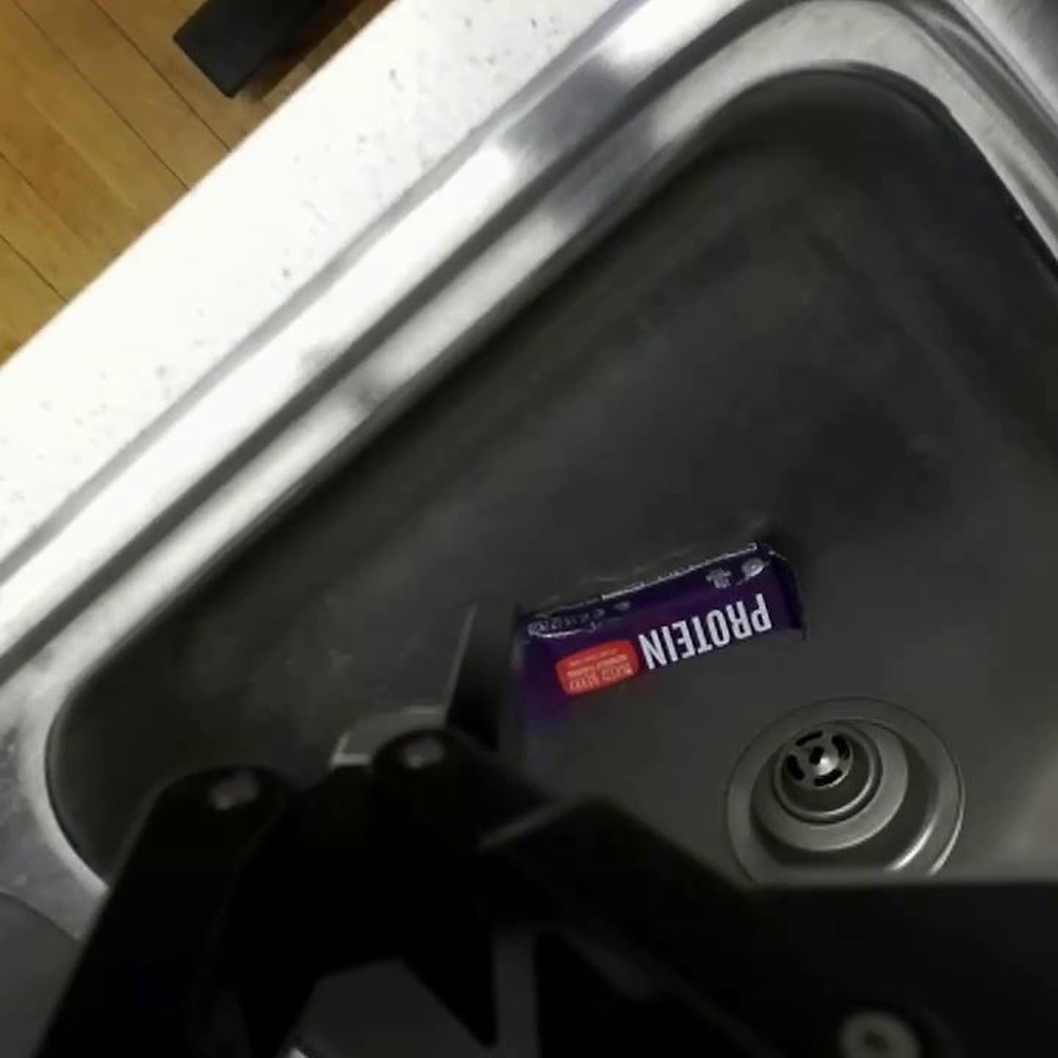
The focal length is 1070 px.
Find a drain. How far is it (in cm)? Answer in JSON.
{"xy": [844, 781], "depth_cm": 52.1}
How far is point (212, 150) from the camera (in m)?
1.107
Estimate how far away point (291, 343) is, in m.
0.308
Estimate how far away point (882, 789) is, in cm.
52.2
